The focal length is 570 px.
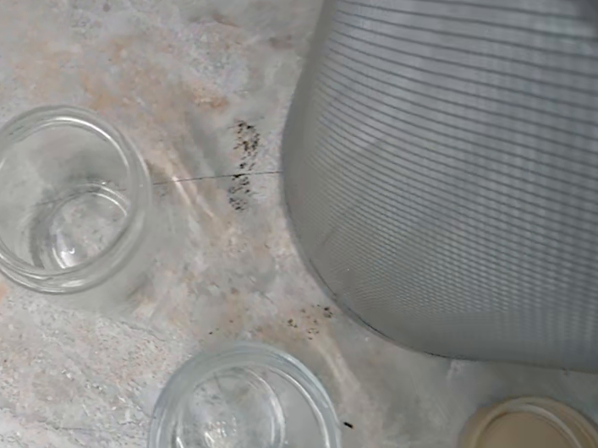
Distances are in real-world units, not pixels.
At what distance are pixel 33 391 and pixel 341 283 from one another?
0.608ft

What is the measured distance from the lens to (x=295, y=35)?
15.92 inches

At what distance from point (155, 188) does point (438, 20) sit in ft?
0.853

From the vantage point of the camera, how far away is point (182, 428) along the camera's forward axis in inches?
12.86

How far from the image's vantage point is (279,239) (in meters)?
0.368

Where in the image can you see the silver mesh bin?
(541, 158)

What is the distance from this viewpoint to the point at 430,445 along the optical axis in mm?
362

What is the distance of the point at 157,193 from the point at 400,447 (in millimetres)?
205

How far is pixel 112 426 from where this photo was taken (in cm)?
31.6

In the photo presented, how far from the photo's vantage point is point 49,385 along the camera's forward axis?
31.2 centimetres

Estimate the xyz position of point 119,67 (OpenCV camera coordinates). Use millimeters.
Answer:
(-122, -100, 370)

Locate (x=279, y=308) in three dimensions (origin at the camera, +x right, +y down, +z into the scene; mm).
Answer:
(-14, 49, 358)

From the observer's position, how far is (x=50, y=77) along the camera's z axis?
35.7 cm

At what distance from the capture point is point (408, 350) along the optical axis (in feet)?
1.222
